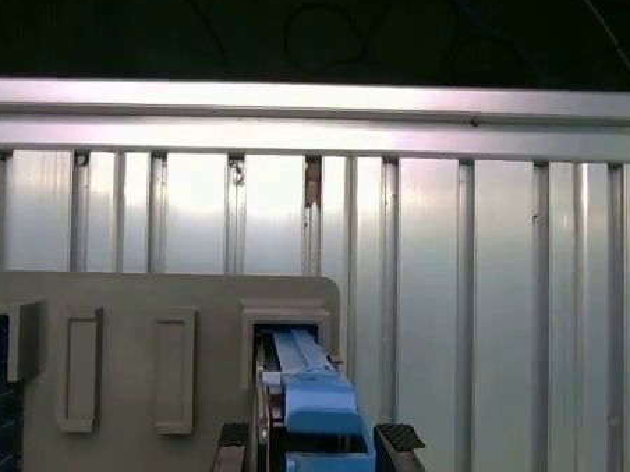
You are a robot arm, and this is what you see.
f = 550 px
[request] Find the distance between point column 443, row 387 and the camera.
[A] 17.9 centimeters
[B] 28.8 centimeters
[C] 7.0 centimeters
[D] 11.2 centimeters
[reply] B
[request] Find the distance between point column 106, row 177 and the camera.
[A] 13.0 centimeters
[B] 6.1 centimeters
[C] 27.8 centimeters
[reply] C
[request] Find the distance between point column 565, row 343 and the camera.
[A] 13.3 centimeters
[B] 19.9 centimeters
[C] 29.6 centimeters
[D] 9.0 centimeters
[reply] C
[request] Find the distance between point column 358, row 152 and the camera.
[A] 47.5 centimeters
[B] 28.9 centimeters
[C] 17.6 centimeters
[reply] B
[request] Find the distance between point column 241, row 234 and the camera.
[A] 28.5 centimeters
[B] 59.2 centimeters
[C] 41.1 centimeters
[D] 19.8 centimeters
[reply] A
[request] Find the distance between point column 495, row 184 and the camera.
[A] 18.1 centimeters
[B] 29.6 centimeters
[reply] B
